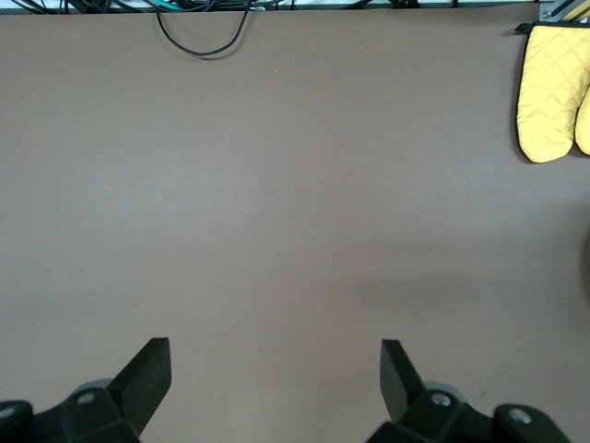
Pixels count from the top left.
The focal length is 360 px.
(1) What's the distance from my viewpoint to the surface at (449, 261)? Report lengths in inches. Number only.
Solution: 24.8
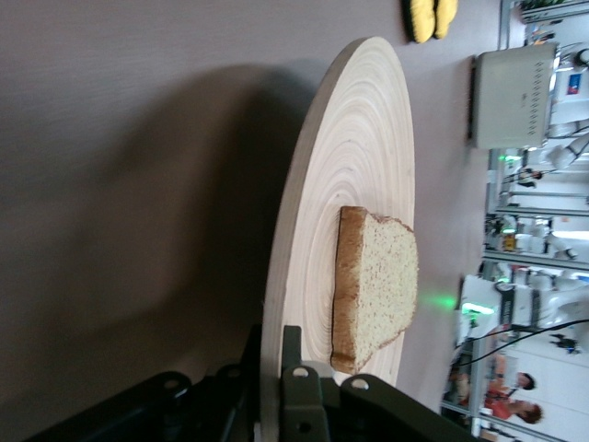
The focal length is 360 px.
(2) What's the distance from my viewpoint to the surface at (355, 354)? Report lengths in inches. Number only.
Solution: 9.2
